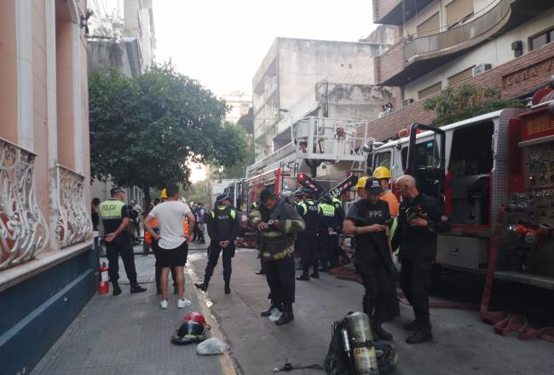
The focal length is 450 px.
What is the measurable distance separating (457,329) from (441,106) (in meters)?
7.98

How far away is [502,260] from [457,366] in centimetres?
198

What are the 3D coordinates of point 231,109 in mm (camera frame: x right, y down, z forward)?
(-1685, -2882, 16469)

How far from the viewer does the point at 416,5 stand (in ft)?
62.4

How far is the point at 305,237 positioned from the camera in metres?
8.43

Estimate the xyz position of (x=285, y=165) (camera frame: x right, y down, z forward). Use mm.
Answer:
(272, -661, 13547)

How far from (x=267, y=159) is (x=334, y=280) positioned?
10499 mm

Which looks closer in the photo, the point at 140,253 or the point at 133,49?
the point at 140,253

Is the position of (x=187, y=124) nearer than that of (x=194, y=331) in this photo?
No

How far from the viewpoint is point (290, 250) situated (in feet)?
18.5

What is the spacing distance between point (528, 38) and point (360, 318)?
1340 centimetres

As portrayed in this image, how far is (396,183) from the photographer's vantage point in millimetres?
5066

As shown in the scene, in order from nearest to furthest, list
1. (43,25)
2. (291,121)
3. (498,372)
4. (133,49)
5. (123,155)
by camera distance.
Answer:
(498,372) → (43,25) → (123,155) → (133,49) → (291,121)

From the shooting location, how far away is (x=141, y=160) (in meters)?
13.7

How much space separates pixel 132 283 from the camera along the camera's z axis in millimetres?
7461

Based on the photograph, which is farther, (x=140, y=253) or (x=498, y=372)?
(x=140, y=253)

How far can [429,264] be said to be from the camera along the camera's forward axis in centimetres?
471

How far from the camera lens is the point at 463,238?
5.96 m

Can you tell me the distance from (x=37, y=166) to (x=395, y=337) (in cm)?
450

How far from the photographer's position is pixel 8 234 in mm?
3672

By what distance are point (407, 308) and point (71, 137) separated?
19.3 ft

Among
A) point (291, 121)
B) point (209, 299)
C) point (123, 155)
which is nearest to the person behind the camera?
point (209, 299)

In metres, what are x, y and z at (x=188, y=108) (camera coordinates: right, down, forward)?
(-2.86, -2.56, 14.47)
